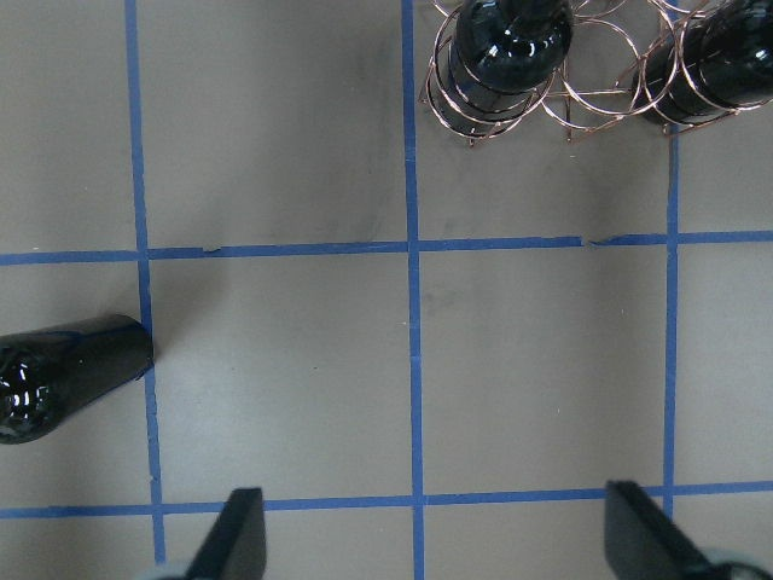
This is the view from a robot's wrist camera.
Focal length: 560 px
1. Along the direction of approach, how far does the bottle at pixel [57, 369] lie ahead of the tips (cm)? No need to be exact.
21 centimetres.
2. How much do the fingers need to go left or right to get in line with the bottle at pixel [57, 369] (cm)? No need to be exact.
Left: 23 centimetres.
